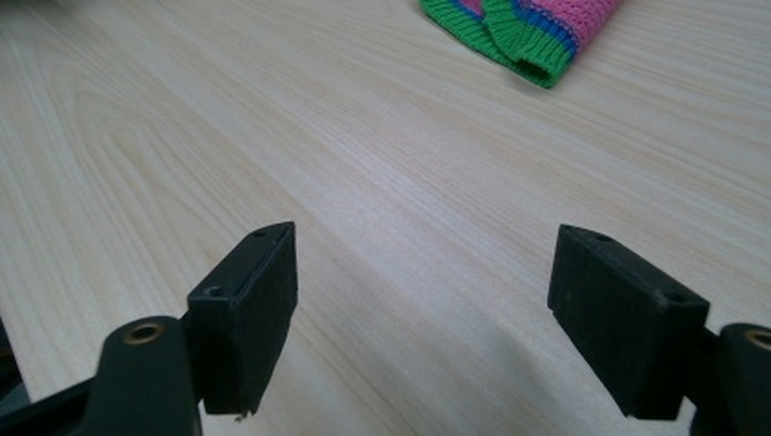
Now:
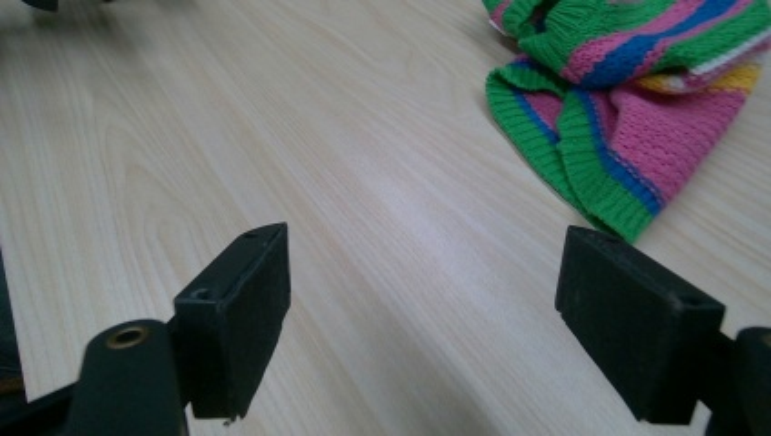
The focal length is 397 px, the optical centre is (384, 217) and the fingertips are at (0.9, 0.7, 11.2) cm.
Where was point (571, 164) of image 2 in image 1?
[497, 31]
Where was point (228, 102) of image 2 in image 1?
[173, 34]
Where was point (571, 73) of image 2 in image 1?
out of view
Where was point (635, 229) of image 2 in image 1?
[556, 62]
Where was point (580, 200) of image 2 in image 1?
[507, 55]
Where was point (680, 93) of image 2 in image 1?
out of view
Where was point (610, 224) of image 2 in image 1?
[532, 61]
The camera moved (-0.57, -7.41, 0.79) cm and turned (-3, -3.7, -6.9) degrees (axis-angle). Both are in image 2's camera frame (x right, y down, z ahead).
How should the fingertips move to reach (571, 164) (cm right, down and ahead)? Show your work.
In image 1: (497, 31)
Lens distortion: small
Corrected for the turn = (497, 31) rotated by (3, 3.7, 6.9) degrees = (553, 18)
Shift in y = 18 - 164 = -146 px
Pixels from centre = 18 - 217 = -199 px
Depth = (focal length * move down - pixels from centre * move ahead) / shift = (397 * (-7.41) - (-199) * 0.79) / (-146) = (-2941.77 - (-157.21)) / (-146) = -2784.56 / (-146) = 19.1 cm
Right of the camera = (x - centre x) * depth / focal length = (571 - 384) * 19.1 / 397 = 9.0 cm
Down from the camera = (y - centre y) * depth / focal length = (164 - 217) * 19.1 / 397 = -2.5 cm
From the fingertips = (right, down, depth) - fingertips = (9.0, -2.5, 19.1) - (0.9, 0.7, 11.2) = (8.1, -3.2, 7.9) cm
Is that point where the fingertips would close? no
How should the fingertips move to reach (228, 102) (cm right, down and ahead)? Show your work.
In image 1: (173, 34)
Lens distortion: small
Corrected for the turn = (173, 34) rotated by (3, 3.7, 6.9) degrees = (224, -9)
Shift in y = -9 - 102 = -111 px
Pixels from centre = -9 - 217 = -226 px
Depth = (focal length * move down - pixels from centre * move ahead) / shift = (397 * (-7.41) - (-226) * 0.79) / (-111) = (-2941.77 - (-178.54)) / (-111) = -2763.23 / (-111) = 24.9 cm
Right of the camera = (x - centre x) * depth / focal length = (228 - 384) * 24.9 / 397 = -9.8 cm
Down from the camera = (y - centre y) * depth / focal length = (102 - 217) * 24.9 / 397 = -7.2 cm
From the fingertips = (right, down, depth) - fingertips = (-9.8, -7.2, 24.9) - (0.9, 0.7, 11.2) = (-10.7, -7.9, 13.7) cm
Is that point where the fingertips would close? no
